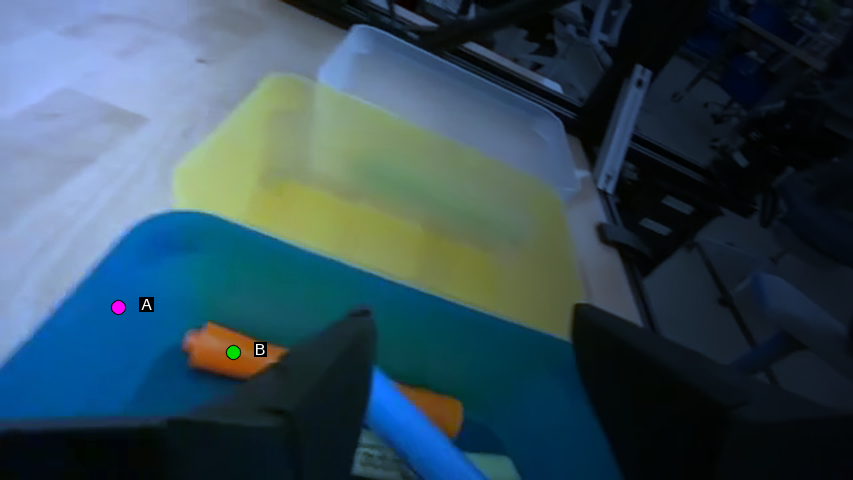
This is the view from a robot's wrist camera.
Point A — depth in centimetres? 15.2 cm
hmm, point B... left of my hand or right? Left
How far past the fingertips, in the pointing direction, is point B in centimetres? 5.2 cm
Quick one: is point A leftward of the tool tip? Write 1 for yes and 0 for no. 1
